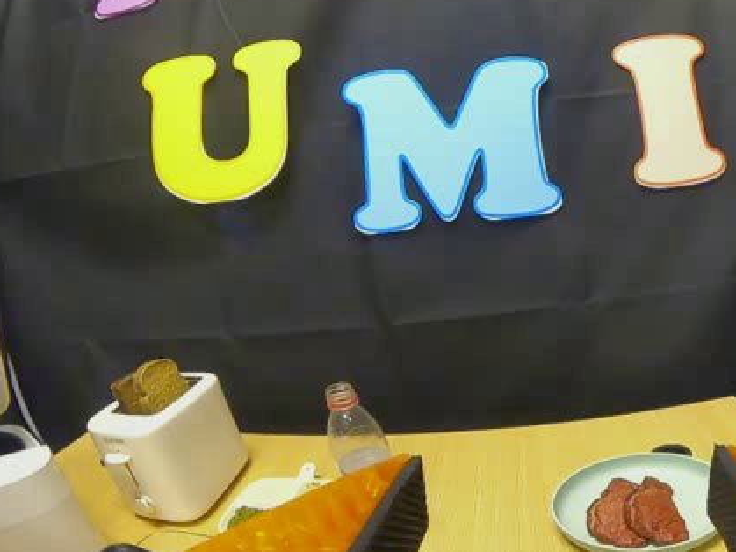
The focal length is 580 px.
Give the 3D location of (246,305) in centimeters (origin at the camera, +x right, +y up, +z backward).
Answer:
(-24.1, -6.6, -109.5)

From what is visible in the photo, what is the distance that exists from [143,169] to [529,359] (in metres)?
0.864

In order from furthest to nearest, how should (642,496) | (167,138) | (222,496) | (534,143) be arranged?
1. (167,138)
2. (534,143)
3. (222,496)
4. (642,496)

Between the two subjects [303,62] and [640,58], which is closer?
[640,58]

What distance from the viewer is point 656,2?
2.674 ft

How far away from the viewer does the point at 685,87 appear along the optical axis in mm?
812

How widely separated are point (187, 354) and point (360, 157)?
0.584 meters

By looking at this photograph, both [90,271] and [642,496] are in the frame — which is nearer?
[642,496]

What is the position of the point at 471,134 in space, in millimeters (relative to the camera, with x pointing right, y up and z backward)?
(171, 273, -934)

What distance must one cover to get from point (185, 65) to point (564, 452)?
103.4 cm

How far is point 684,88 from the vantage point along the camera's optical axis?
813mm

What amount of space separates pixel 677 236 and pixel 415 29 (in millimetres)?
630

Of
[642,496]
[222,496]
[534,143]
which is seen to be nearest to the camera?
[642,496]

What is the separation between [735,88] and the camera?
78.6cm

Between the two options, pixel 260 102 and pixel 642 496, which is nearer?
pixel 642 496

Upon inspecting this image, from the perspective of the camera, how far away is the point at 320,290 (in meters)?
1.049

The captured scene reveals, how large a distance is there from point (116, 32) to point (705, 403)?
142.8 centimetres

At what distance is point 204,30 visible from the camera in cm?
103.5

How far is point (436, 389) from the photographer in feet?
3.320

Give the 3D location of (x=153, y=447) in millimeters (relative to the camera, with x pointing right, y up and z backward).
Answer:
(-293, -246, -663)

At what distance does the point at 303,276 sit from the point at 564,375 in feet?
1.673

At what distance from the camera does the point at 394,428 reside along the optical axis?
3.438 ft

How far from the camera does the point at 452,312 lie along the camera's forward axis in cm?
98.3
